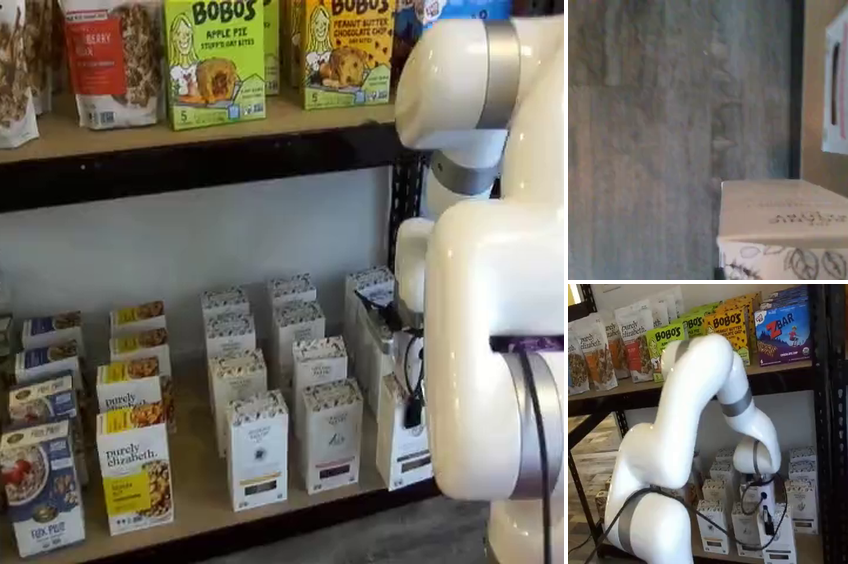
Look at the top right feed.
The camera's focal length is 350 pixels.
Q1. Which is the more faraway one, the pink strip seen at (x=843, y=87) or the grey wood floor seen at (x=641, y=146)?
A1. the grey wood floor

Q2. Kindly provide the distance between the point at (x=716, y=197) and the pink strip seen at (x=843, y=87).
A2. 0.204m

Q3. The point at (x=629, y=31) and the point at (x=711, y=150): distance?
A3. 0.170m

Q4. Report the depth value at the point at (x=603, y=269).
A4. 0.430m

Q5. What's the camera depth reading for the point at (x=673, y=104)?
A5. 0.422m

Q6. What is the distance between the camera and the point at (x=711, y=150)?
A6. 0.424m

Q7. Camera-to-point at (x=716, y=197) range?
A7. 0.426m

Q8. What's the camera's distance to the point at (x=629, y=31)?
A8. 0.421m

